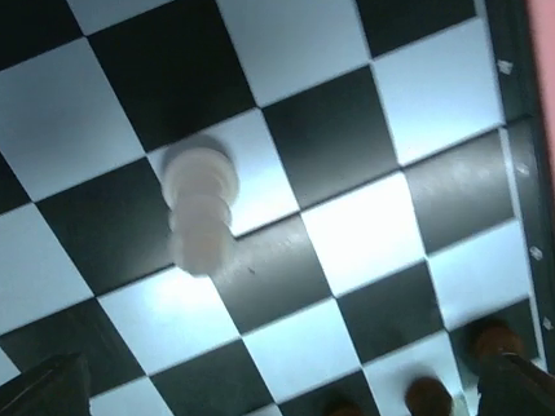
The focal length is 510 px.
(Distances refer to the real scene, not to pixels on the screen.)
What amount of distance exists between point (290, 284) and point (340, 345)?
31 millimetres

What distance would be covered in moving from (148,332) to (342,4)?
0.351ft

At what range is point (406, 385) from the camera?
18.0 centimetres

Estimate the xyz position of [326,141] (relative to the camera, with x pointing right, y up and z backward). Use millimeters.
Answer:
(13, 18, -138)

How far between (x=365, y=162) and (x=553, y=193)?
0.066 m

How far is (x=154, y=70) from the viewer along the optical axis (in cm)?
12.2

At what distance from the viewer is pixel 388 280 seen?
160 mm

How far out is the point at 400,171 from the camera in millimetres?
145

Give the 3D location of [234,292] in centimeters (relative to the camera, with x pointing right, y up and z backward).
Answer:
(-1.3, -2.5, -15.1)

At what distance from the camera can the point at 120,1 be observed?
11.5cm

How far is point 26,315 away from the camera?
14.2cm

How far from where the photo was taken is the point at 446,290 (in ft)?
0.543

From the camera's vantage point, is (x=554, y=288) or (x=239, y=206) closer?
(x=239, y=206)

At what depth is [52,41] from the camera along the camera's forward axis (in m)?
0.116

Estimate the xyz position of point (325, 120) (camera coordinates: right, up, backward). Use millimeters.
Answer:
(13, 23, -135)

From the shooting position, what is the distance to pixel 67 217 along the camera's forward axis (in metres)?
0.133

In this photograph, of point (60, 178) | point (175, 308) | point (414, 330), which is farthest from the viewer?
point (414, 330)

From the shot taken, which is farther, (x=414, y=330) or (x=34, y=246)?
(x=414, y=330)

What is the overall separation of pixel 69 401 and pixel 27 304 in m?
0.064

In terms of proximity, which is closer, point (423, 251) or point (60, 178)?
point (60, 178)

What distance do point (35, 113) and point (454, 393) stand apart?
0.166 metres

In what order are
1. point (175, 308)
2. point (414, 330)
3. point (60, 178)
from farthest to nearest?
point (414, 330)
point (175, 308)
point (60, 178)

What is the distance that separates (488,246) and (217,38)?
10.6 cm
